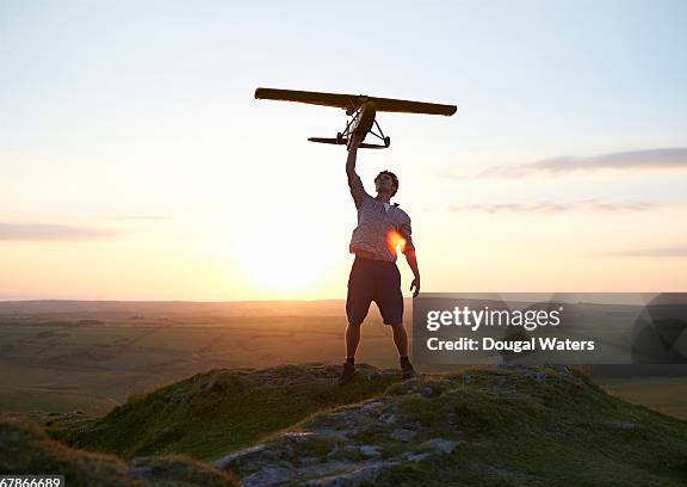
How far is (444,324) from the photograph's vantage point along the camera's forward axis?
40.6m

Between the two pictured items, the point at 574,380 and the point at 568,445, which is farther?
the point at 574,380

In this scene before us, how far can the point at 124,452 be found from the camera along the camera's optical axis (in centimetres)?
1192

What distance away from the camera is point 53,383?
7640 centimetres

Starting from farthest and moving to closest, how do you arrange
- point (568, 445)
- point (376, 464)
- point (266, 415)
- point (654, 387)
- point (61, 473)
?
point (654, 387) → point (266, 415) → point (568, 445) → point (376, 464) → point (61, 473)

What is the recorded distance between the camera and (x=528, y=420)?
992 cm

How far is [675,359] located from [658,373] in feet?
17.1

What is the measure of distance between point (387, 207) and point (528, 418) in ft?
13.4

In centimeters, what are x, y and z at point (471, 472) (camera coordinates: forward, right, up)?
(784, 145, -259)

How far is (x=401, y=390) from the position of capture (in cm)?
1083

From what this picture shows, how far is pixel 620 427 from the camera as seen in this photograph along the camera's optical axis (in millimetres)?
10603

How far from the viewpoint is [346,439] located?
869cm

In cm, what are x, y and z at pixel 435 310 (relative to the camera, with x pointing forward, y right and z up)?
(3602, 482, -351)

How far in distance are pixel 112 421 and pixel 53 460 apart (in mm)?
9002

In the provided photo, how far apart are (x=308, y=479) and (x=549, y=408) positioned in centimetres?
491

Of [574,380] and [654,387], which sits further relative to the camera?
[654,387]

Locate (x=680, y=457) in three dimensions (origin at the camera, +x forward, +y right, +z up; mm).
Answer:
(9788, 4780, -3037)

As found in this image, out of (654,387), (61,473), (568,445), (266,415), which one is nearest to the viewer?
(61,473)

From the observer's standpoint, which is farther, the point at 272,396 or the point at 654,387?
the point at 654,387

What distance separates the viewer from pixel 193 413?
12.1m

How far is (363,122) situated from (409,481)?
25.7ft

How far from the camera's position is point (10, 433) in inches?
214

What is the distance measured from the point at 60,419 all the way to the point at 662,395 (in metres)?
46.0
